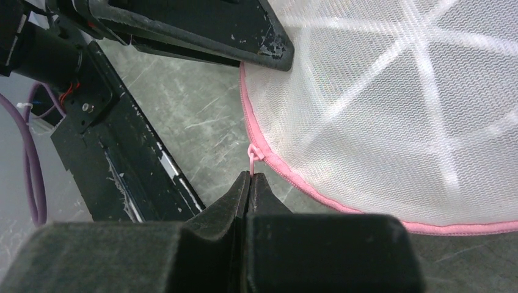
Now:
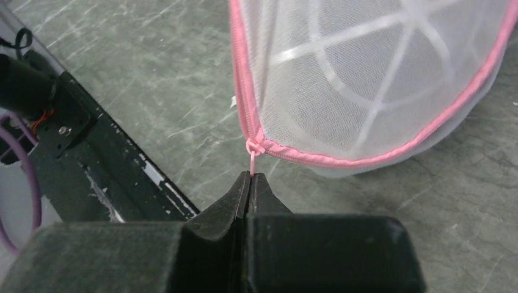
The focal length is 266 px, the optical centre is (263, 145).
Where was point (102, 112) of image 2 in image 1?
[124, 91]
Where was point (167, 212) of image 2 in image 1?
[179, 209]
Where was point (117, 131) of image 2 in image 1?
[137, 114]
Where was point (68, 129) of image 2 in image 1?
[90, 106]
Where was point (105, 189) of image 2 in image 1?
[122, 174]
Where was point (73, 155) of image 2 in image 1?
[95, 133]
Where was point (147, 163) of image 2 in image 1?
[163, 154]
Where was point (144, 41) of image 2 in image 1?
hidden
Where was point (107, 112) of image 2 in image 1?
[130, 91]
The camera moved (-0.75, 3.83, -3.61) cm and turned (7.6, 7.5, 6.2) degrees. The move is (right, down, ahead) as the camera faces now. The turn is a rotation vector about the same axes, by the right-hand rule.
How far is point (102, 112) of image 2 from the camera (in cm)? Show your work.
Same point in image 1: (124, 91)
Lens distortion: small
Corrected for the turn = (124, 91) rotated by (-7.6, -7.5, -6.2) degrees = (75, 142)
Disparity in y = 142 − 112 = 30 px
Pixels from centre = 142 − 145 = -3 px
Depth = (focal length × move down − pixels from centre × move ahead) ÷ disparity = (266 × 3.83 − (-3) × (-3.61)) ÷ 30 = (1018.78 − 10.83) ÷ 30 = 1007.95 ÷ 30 = 33.6 cm
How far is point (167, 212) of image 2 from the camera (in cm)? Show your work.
Same point in image 1: (179, 209)
Lens distortion: small
Corrected for the turn = (179, 209) rotated by (-7.6, -7.5, -6.2) degrees = (144, 264)
Disparity in y = 264 − 212 = 52 px
Pixels from centre = 264 − 145 = 119 px
Depth = (focal length × move down − pixels from centre × move ahead) ÷ disparity = (266 × 3.83 − 119 × (-3.61)) ÷ 52 = (1018.78 − (-429.59)) ÷ 52 = 1448.37 ÷ 52 = 27.9 cm
